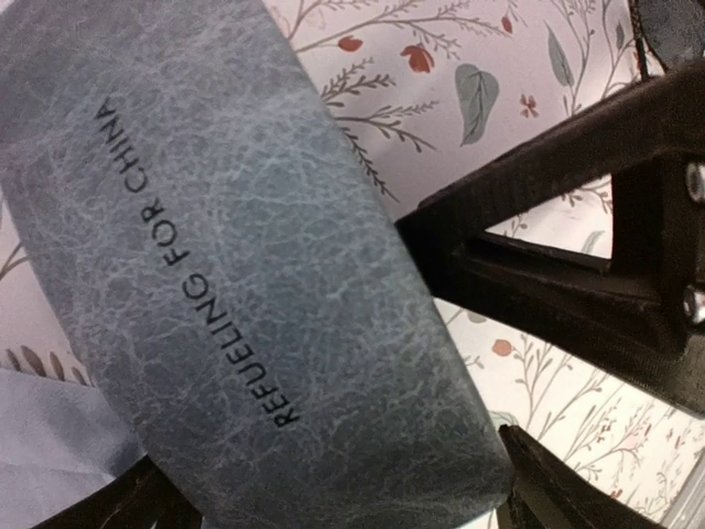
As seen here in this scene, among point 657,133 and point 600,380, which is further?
point 600,380

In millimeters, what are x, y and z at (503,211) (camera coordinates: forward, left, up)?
(72, -32, 10)

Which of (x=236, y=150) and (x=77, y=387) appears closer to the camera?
(x=236, y=150)

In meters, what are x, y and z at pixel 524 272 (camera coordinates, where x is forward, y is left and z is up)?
(0.076, -0.038, -0.003)

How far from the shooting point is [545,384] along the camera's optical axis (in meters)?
0.131

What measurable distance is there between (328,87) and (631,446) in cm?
23.9

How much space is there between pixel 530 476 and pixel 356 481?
4.2cm

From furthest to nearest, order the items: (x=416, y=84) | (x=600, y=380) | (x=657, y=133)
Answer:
1. (x=600, y=380)
2. (x=416, y=84)
3. (x=657, y=133)

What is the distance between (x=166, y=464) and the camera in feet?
0.191

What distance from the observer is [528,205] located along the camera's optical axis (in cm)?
6.9

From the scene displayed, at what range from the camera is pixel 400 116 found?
0.112m

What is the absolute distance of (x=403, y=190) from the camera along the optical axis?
11.2 centimetres

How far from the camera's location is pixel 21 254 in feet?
0.262

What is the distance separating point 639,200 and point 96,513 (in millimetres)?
125

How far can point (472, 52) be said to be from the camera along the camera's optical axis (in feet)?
0.395

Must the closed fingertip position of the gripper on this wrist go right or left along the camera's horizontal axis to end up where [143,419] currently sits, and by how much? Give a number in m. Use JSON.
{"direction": "left", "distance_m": 0.037}

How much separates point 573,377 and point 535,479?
0.088 meters

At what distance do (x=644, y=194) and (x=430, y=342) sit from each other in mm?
55

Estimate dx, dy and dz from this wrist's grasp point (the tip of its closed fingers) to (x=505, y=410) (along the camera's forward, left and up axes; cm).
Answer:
(3.2, -5.8, -0.5)

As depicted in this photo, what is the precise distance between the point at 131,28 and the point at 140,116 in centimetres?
1.8

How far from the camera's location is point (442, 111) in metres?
0.116

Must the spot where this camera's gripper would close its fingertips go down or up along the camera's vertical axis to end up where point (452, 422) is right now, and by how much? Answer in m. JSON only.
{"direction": "up", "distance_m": 0.021}

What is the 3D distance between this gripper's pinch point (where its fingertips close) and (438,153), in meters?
0.093

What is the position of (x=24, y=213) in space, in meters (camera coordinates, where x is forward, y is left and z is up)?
(0.050, 0.059, 0.008)

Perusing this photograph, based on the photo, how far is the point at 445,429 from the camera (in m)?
0.065

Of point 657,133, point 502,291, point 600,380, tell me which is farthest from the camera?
point 600,380

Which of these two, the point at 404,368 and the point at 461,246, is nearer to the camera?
the point at 404,368
